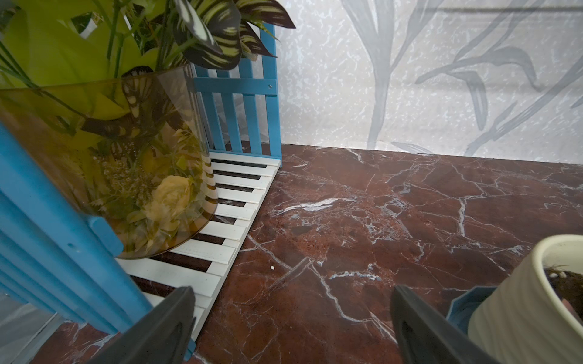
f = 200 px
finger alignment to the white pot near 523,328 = right by 13.8 centimetres; down by 3.9 centimetres
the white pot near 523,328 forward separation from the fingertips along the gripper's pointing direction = 0.8 centimetres
